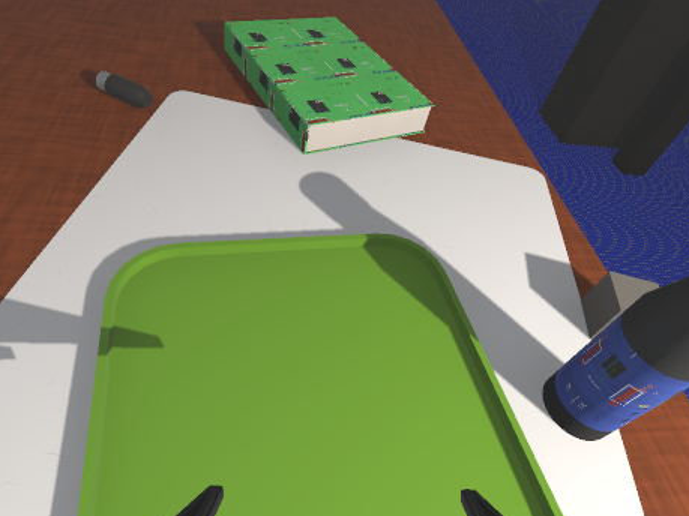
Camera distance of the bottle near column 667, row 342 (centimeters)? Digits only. 19.8
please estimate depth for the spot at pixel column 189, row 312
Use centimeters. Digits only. 26.5
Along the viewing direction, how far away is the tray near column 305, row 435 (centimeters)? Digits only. 22.9
